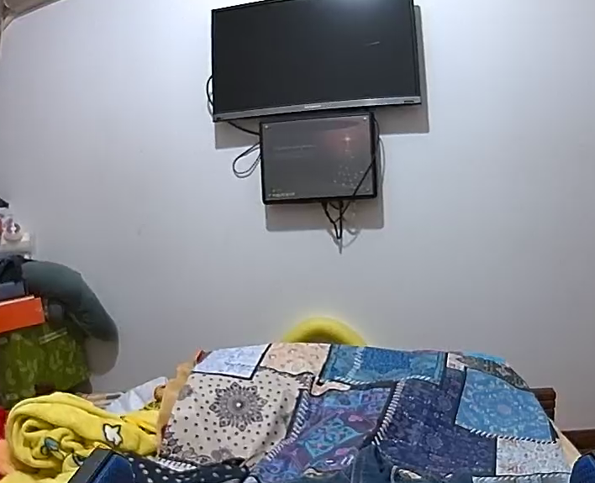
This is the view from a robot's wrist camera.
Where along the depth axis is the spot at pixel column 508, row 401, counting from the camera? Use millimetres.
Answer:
The spot at pixel column 508, row 401 sits about 951 millimetres away.
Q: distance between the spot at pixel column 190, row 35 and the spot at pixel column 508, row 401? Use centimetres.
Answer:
170.2 centimetres
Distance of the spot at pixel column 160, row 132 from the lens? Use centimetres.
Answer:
It's about 194.4 centimetres away.
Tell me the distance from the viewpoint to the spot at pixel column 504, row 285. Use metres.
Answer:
It's 1.714 metres away.
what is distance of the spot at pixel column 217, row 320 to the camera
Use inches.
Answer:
Maybe 76.5 inches.
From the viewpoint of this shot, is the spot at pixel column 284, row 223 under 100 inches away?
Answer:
yes
